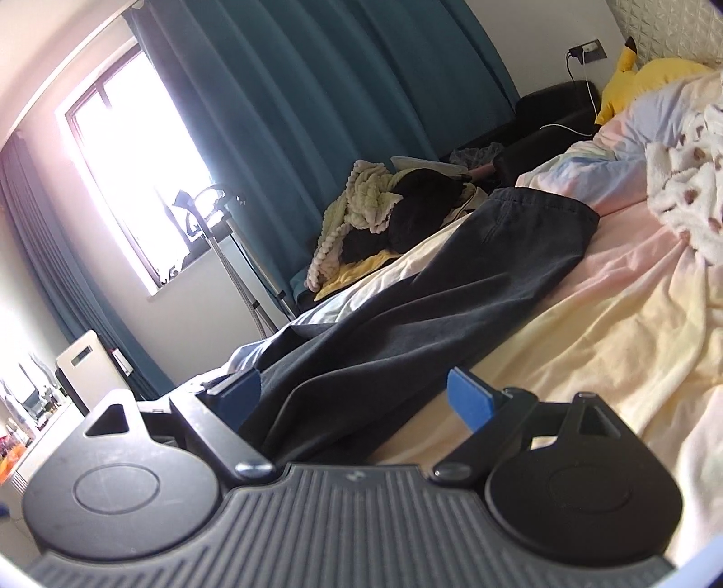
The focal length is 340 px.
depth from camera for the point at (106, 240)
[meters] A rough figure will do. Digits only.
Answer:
1.54
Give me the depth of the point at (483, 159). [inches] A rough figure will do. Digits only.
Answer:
53
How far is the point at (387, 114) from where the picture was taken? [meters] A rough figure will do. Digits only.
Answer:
1.47
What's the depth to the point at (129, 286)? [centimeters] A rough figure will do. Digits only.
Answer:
164
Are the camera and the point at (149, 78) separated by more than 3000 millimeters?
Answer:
No
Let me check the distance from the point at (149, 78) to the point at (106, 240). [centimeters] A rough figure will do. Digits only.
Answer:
97
